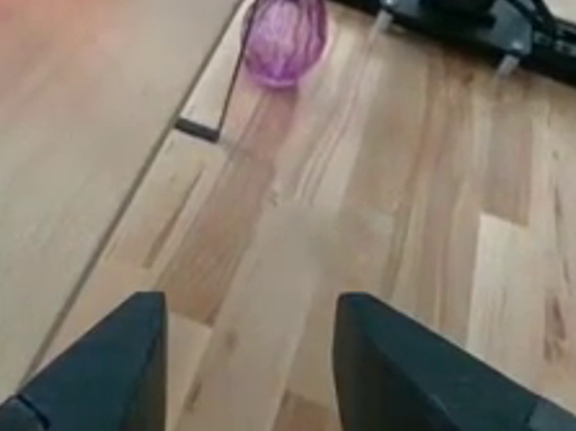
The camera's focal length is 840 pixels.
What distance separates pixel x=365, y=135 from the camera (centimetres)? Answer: 59.5
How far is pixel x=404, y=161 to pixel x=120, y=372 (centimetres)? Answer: 51.9
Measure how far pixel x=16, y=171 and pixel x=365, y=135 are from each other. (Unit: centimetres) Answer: 35.4
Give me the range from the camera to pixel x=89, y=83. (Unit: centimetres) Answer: 31.7
